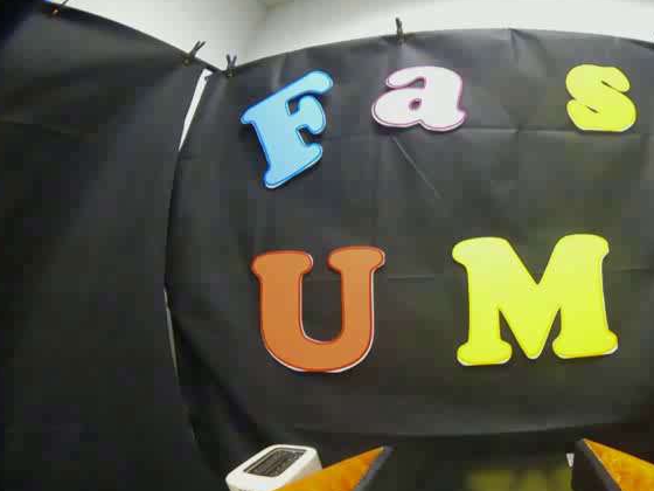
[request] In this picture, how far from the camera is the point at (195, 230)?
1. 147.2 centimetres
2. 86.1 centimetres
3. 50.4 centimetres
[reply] 2. 86.1 centimetres
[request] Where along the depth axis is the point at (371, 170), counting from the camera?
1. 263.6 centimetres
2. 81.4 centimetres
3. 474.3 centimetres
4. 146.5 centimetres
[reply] 2. 81.4 centimetres
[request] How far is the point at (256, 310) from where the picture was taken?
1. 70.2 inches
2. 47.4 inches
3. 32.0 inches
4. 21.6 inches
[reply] 3. 32.0 inches
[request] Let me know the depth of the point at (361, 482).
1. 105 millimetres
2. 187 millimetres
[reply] 1. 105 millimetres
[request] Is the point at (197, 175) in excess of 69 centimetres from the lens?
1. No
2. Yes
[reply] 2. Yes
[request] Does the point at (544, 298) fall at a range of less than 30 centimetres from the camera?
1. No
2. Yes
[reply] 1. No
